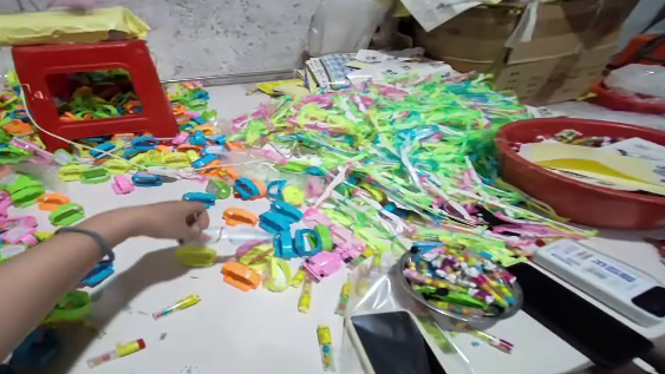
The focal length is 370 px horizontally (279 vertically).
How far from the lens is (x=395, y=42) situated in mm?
1175

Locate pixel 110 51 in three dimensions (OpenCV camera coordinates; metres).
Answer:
(-0.428, -0.349, 0.620)

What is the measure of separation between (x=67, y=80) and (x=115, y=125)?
0.285 m

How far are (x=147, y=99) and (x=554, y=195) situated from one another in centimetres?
79.9

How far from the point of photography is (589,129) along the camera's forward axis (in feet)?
2.759

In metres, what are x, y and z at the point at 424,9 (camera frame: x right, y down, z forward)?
(0.210, -0.586, 0.973)

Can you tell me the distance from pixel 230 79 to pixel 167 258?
98.7 cm

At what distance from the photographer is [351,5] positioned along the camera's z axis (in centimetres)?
105.2

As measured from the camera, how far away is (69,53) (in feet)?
1.922

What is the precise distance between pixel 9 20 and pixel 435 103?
2.883 ft

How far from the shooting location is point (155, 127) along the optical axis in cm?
76.4

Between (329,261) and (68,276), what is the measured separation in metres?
0.343

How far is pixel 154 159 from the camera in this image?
690 mm

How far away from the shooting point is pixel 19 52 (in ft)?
1.809

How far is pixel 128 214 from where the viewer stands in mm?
332

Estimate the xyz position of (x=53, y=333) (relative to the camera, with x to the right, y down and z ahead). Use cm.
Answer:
(-32.2, 22.8, 36.8)

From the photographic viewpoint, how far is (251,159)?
0.724 m
